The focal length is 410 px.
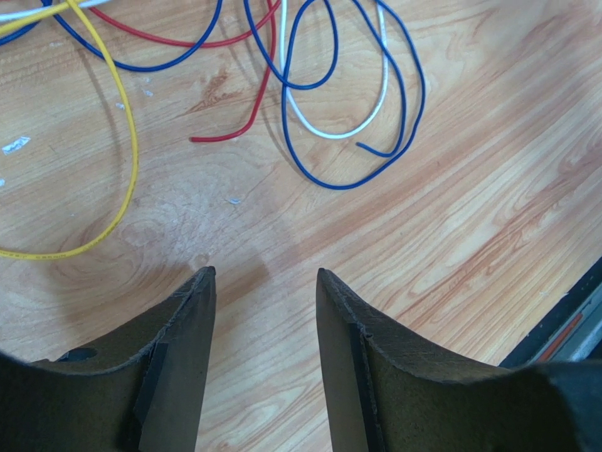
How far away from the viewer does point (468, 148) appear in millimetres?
239

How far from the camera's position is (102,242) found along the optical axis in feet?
0.46

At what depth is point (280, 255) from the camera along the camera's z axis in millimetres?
177

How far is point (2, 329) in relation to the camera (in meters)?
0.12

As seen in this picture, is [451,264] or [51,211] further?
[451,264]

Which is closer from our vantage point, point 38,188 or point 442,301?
point 38,188

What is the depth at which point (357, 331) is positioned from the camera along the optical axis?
8.9cm

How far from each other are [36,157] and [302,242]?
0.11m

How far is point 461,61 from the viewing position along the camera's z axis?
9.37 inches

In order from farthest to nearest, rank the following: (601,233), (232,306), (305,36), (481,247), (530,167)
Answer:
(601,233)
(530,167)
(481,247)
(305,36)
(232,306)

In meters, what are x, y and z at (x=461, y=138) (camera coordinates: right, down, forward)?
(0.089, -0.049, 0.236)

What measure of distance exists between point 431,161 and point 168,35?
0.476 feet

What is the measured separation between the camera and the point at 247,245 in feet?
0.56

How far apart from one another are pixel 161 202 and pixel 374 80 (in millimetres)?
122

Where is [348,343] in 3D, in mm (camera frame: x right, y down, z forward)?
(10, 25, 87)

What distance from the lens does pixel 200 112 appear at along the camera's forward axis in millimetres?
160

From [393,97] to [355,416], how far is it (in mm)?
170
